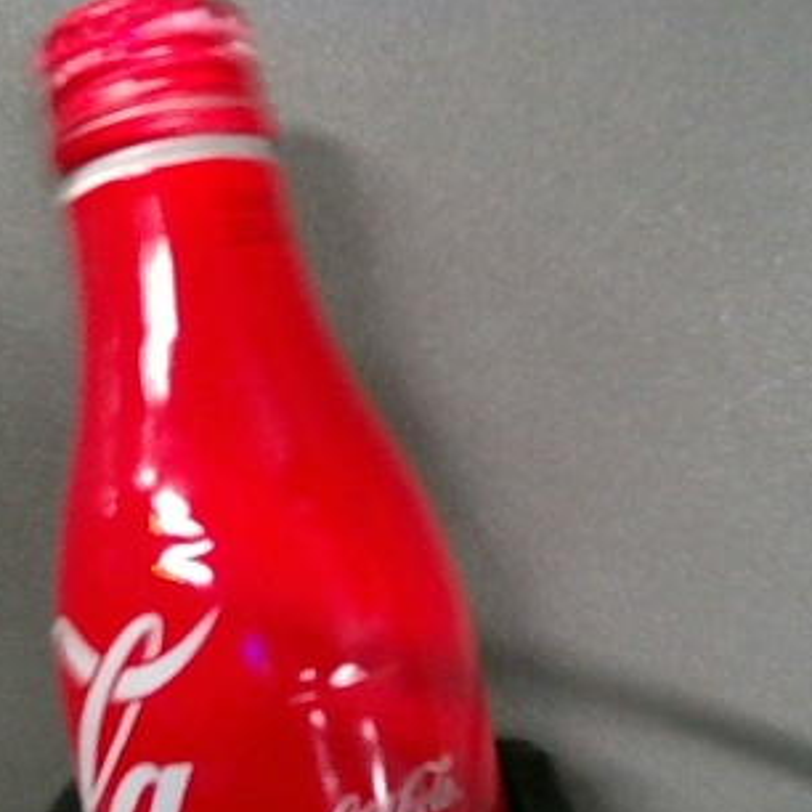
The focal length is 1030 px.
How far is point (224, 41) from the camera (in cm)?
12.4
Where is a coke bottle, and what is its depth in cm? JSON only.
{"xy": [277, 707], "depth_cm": 11.1}
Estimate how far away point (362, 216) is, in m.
0.155
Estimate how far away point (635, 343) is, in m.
0.152
